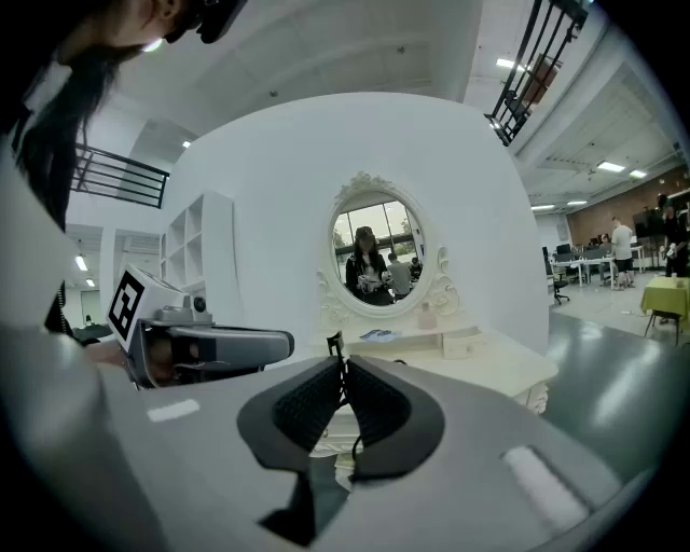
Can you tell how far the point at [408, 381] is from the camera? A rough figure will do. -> about 7cm
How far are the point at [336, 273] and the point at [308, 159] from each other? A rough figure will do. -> about 72cm
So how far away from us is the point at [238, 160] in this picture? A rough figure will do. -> about 108cm
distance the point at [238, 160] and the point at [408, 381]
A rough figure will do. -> about 174cm
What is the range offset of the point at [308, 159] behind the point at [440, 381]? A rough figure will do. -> about 79cm
